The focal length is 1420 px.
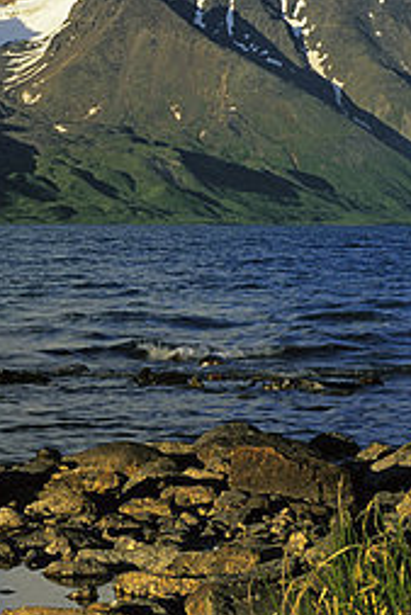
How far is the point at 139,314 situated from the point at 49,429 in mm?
35963

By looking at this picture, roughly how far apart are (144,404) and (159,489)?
46.1 ft

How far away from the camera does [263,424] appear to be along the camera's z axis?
35861 millimetres

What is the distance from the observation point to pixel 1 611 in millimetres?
16863

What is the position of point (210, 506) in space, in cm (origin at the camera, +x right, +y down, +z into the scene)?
(9, 342, 2427)

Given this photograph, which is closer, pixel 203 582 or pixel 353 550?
pixel 353 550

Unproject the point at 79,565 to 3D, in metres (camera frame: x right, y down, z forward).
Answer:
(-1.73, 3.53, 19.27)

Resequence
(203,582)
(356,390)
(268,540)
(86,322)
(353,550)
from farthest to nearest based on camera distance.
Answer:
(86,322), (356,390), (268,540), (203,582), (353,550)

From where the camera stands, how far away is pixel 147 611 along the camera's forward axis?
52.7 feet

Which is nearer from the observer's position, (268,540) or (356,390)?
(268,540)

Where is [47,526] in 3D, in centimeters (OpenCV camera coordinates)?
(-252, 349, 2245)

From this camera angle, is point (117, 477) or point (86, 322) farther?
point (86, 322)

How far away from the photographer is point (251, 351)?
53.6 m

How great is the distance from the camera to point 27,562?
19882 millimetres

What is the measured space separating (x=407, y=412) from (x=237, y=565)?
67.8ft

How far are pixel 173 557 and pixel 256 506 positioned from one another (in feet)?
14.8

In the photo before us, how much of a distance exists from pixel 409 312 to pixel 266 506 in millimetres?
52080

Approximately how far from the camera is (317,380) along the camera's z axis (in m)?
45.5

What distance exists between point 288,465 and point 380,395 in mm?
17468

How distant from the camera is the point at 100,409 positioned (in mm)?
38216

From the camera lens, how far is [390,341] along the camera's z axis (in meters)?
58.7

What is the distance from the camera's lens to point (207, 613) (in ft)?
51.3

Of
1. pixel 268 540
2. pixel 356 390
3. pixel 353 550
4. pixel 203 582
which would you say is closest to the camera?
pixel 353 550
